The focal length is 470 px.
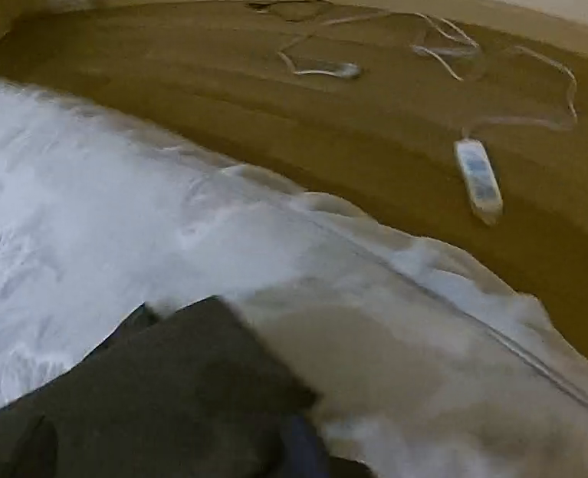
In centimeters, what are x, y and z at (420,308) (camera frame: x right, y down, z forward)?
(4.8, 2.5, 17.3)

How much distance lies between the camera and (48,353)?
192mm

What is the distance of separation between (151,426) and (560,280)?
25.59 inches

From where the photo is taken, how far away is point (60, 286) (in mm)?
221

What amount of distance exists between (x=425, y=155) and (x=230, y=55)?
758 mm

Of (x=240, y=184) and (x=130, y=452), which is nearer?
(x=130, y=452)

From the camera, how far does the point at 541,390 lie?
0.138 metres

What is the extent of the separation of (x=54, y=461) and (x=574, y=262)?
2.344 feet

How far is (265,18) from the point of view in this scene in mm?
1449

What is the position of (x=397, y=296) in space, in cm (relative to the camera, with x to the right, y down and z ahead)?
(4.0, 2.1, 17.7)

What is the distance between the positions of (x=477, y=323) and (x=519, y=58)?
1.011 meters

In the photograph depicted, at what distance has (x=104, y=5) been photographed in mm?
2318

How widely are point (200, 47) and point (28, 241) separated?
4.462 feet

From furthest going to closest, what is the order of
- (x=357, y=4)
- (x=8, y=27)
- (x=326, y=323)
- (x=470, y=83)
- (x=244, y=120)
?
1. (x=8, y=27)
2. (x=357, y=4)
3. (x=244, y=120)
4. (x=470, y=83)
5. (x=326, y=323)

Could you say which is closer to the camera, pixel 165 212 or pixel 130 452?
pixel 130 452

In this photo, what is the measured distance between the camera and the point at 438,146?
33.20 inches

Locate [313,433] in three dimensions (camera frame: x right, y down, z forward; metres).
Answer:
(0.006, 0.045, 0.104)

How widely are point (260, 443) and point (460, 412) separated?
0.066 m

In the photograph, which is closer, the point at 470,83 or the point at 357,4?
the point at 470,83

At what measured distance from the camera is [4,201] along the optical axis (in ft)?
0.991

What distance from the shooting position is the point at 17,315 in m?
0.215

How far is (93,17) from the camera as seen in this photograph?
7.544 ft

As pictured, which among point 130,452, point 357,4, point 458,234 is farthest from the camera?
point 357,4
